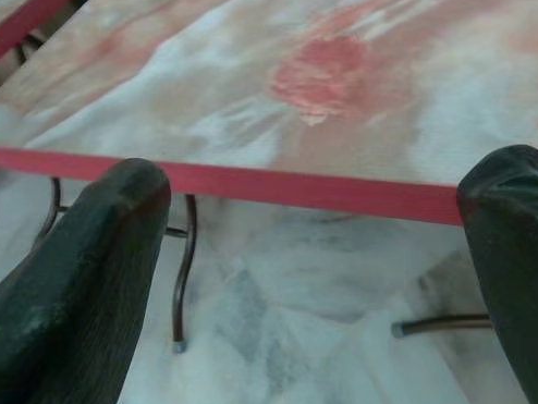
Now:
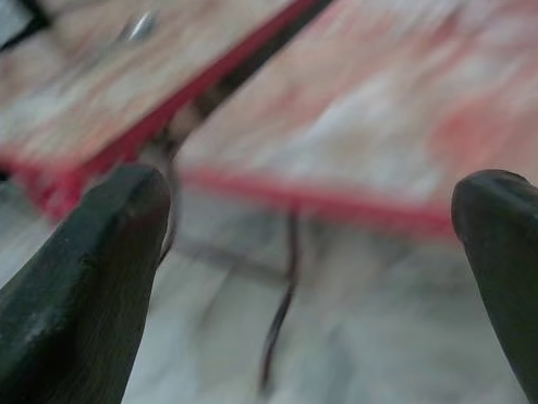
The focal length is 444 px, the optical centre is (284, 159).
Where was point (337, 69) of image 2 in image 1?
[170, 0]
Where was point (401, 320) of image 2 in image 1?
[305, 250]
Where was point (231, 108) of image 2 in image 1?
[41, 60]
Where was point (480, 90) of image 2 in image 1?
[330, 15]
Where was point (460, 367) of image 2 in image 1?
[362, 284]
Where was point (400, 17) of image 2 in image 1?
out of view
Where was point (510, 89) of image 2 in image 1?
[362, 12]
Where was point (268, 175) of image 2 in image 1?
[79, 148]
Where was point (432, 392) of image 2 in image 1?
[339, 312]
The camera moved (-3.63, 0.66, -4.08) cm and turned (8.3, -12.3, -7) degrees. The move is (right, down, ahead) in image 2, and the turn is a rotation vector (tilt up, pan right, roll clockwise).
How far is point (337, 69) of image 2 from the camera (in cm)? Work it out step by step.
Match in image 1: (170, 0)
Lens distortion: small
Corrected for the turn = (170, 0) rotated by (-8.3, 12.3, 7) degrees = (285, 67)
Disparity in x = 285 − 337 = -52 px
Pixels from centre = 285 − 284 = 1 px
Depth = (focal length × move right − pixels from centre × move ahead) ÷ disparity = (444 × (-3.63) − 1 × (-4.08)) ÷ (-52) = (-1611.72 − (-4.08)) ÷ (-52) = -1607.64 ÷ (-52) = 30.9 cm
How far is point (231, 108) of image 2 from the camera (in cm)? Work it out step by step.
Match in image 1: (41, 60)
Lens distortion: small
Corrected for the turn = (41, 60) rotated by (-8.3, 12.3, 7) degrees = (166, 111)
Disparity in x = 166 − 231 = -65 px
Pixels from centre = 166 − 284 = -118 px
Depth = (focal length × move right − pixels from centre × move ahead) ÷ disparity = (444 × (-3.63) − (-118) × (-4.08)) ÷ (-65) = (-1611.72 − 481.44) ÷ (-65) = -2093.16 ÷ (-65) = 32.2 cm
